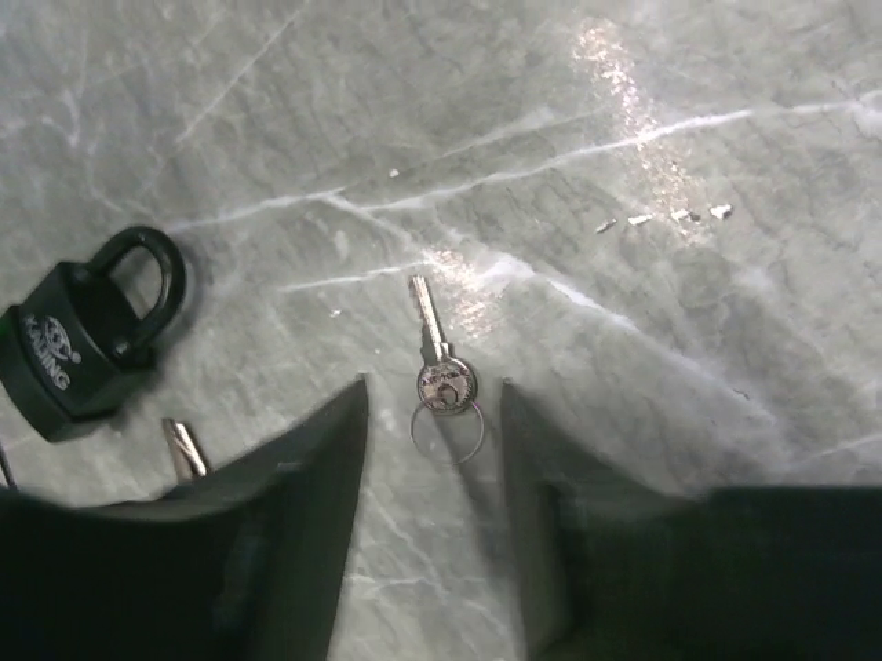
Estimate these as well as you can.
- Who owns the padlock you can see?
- I can't tell who owns it from this image.
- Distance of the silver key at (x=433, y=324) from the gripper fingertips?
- 0.028 m.
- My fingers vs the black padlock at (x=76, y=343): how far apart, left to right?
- Left: 0.131 m.
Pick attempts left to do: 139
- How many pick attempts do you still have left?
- 139 pick attempts
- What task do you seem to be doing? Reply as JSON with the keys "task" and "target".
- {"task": "possibly picking up a key, or working on a padlock that seems to be in pieces", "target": "key on a ring"}
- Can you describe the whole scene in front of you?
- I'm looking at a grey-green marbled surface with white veins, with my two dark, blurry gripper fingers at the bottom of the view. A silver key on a thin ring lies between and just beyond them, and a black padlock sits at the left with a small shiny metal cylinder near it. A few tiny metal bits are scattered in a row at the upper right.
